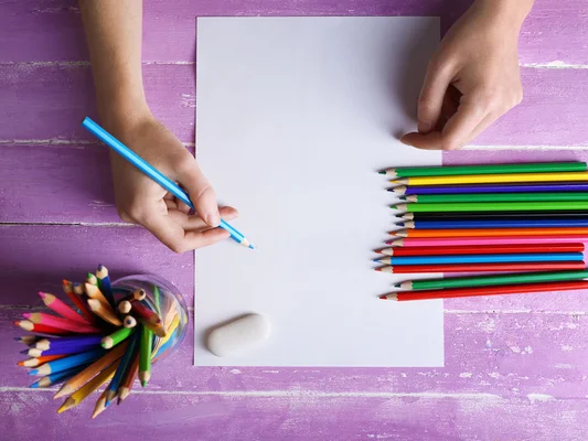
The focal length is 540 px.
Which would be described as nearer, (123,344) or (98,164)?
(123,344)

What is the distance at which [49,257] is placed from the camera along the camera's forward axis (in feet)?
2.14

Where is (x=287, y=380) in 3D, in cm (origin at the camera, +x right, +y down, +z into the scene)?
(-1, 19, 65)

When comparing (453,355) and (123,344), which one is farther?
(453,355)

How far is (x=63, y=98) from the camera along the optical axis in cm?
65

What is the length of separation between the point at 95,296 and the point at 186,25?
35cm

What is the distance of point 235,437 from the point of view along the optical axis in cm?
66

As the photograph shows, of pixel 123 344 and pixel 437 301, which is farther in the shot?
pixel 437 301

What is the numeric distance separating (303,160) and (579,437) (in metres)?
0.47

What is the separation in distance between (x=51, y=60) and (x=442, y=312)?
22.3 inches

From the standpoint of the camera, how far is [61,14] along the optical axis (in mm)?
650

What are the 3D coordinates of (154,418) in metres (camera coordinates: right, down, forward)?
(-0.17, 0.24, 0.66)

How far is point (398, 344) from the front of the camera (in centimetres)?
65

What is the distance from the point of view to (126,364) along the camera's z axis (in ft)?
1.62

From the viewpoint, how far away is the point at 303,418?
2.15 feet

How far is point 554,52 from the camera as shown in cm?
65

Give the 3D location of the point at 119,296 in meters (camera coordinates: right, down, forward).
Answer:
(-0.18, 0.08, 0.56)

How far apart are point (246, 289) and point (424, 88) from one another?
0.31 m

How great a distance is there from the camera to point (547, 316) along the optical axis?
654 millimetres

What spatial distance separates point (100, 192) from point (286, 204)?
23 centimetres

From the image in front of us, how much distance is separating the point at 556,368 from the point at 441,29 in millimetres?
432
